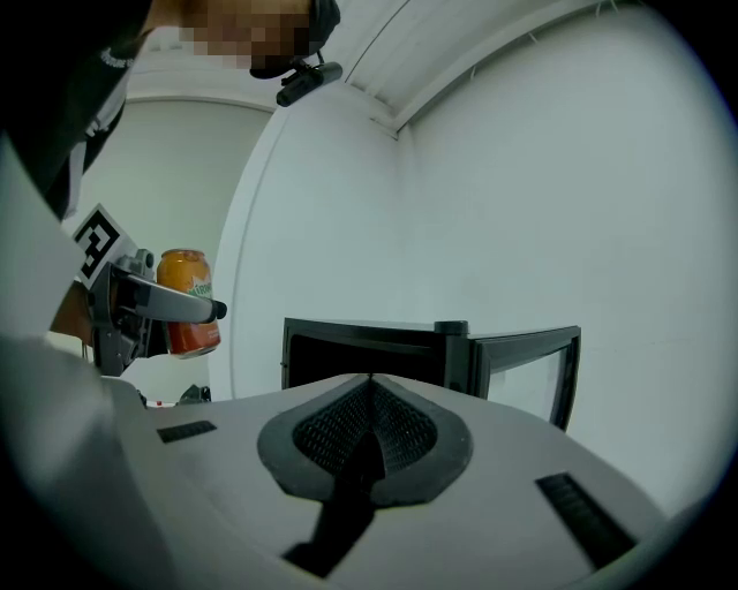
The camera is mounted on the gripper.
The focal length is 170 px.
Q: How far into the scene is the spot at pixel (x=319, y=167), counting from the camera? Answer in inches. Round it. Number only.
A: 35
Q: How far away does the spot at pixel (x=232, y=201) sit from the point where this was shot? Answer in inches. Round it. Number only.
A: 26
Q: Which is farther from the spot the photo was taken from, the spot at pixel (x=490, y=331) or the spot at pixel (x=418, y=289)?
A: spot at pixel (x=418, y=289)
Q: What's the depth to the spot at pixel (x=487, y=173)? Answer in inches. Round it. Number only.
A: 28
Q: Could you estimate how far the spot at pixel (x=233, y=383) is from the camera? Answer in inches. Round it. Number only.
A: 23
